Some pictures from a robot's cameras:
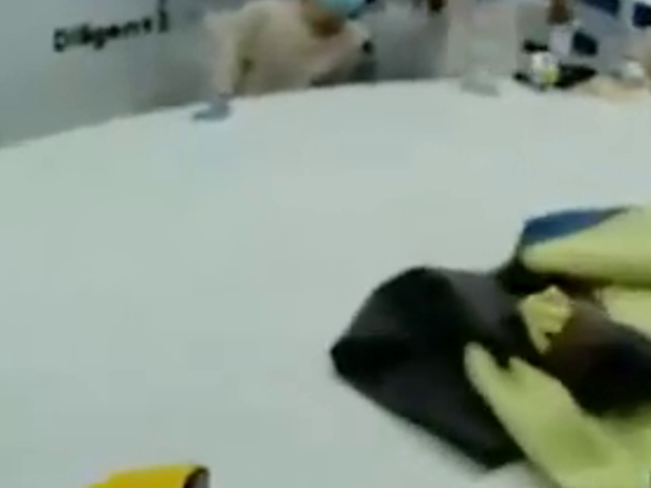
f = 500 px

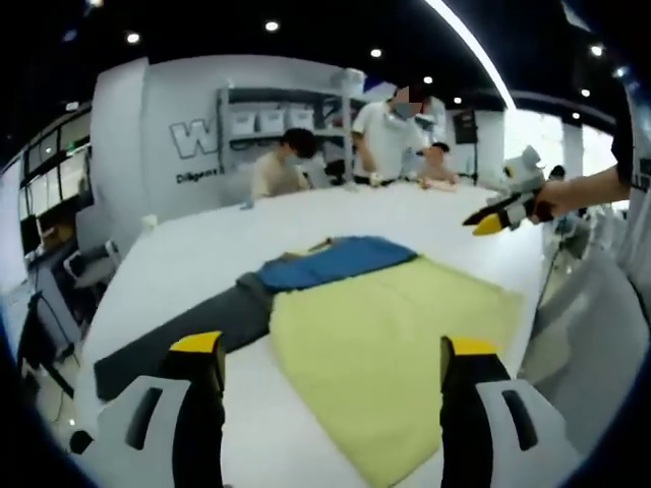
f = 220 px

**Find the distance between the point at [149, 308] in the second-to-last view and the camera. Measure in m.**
Approximately 0.336 metres.

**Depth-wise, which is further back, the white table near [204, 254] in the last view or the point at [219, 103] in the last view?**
The point at [219, 103] in the last view is farther.

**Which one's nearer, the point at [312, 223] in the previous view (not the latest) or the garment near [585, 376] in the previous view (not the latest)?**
The garment near [585, 376] in the previous view (not the latest) is closer to the camera.

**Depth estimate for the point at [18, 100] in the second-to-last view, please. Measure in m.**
The depth is 2.126 metres.

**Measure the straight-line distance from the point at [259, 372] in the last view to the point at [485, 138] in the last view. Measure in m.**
It's about 5.687 metres.

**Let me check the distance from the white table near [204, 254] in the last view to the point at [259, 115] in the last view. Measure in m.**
roughly 2.073 metres

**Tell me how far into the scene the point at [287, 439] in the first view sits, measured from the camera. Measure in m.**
Close to 0.229 metres.

